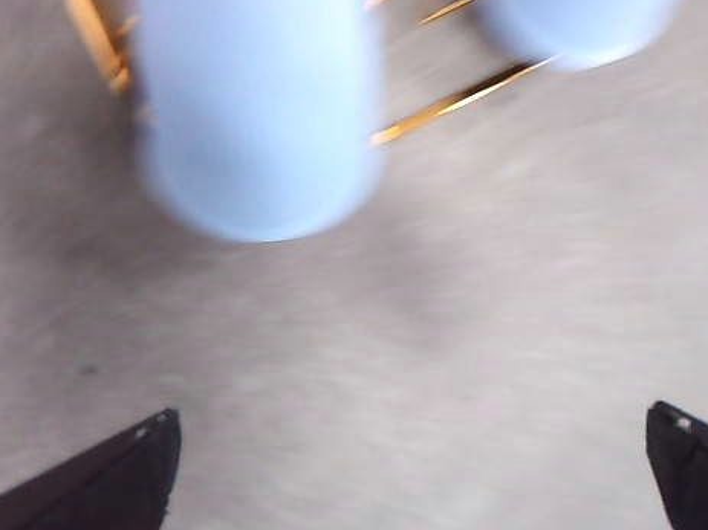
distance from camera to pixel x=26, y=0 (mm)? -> 320 mm
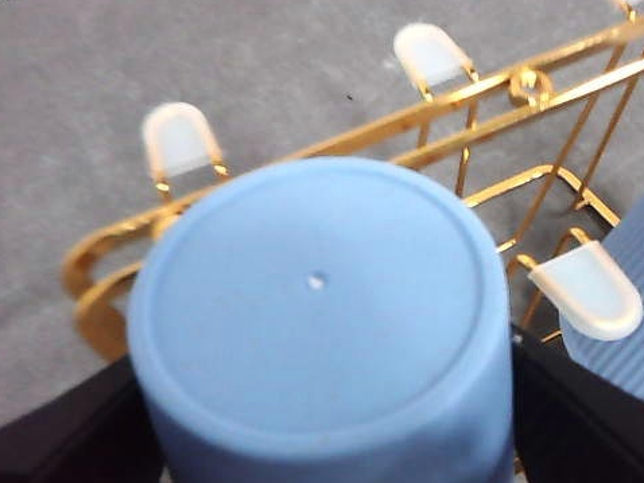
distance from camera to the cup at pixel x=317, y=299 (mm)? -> 88 mm
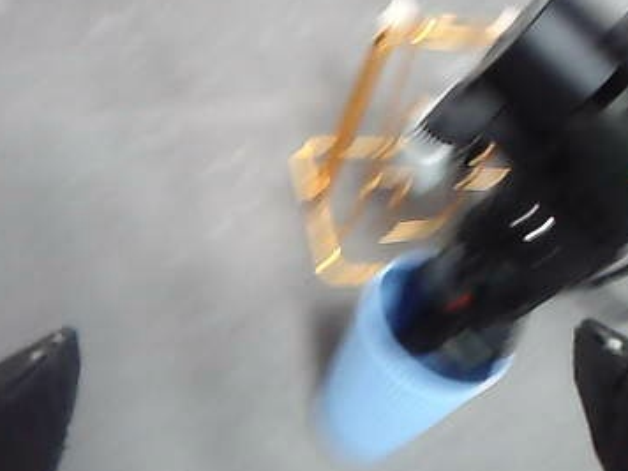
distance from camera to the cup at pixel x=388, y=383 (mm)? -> 387 mm
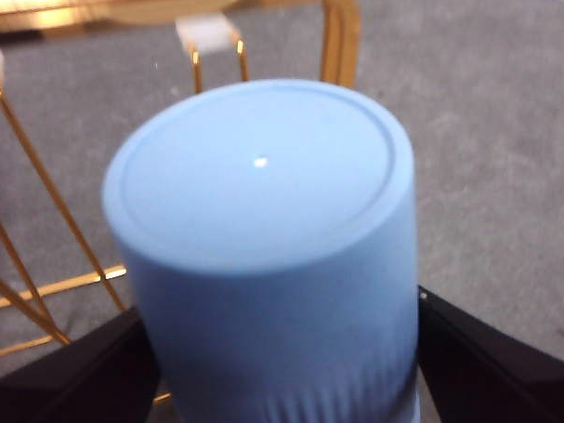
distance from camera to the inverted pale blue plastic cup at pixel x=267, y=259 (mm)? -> 68 mm
